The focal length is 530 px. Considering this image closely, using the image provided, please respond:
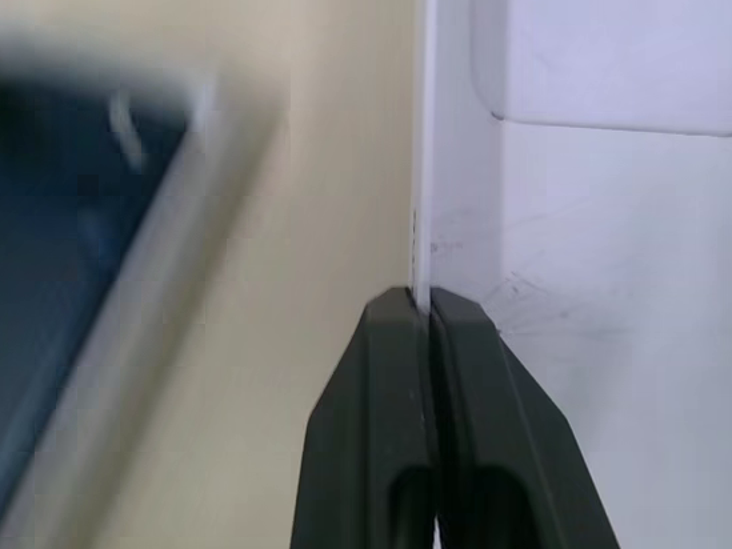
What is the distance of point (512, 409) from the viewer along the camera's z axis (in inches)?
2.54

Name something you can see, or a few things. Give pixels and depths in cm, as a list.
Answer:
- lid [616, 207]: 11.1 cm

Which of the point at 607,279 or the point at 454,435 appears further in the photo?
the point at 607,279

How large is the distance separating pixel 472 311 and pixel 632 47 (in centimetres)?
8.0

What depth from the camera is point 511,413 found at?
0.064 meters

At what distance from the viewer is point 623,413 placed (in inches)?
4.15

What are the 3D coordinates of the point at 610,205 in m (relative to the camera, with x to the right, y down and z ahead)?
(0.052, -0.015, 0.111)

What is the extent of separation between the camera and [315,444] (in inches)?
2.49

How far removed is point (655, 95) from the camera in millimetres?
115

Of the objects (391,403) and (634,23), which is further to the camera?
(634,23)

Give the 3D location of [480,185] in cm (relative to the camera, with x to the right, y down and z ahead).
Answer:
(2.4, -1.9, 11.0)

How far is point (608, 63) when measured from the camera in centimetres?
11.5

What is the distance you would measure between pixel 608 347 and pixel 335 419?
0.220ft

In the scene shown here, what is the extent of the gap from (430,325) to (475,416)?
0.068 feet

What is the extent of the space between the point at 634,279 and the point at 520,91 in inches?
1.85

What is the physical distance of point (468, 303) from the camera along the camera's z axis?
8.4 centimetres

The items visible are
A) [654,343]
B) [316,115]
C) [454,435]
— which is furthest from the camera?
[316,115]

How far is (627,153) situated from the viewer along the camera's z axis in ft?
0.370
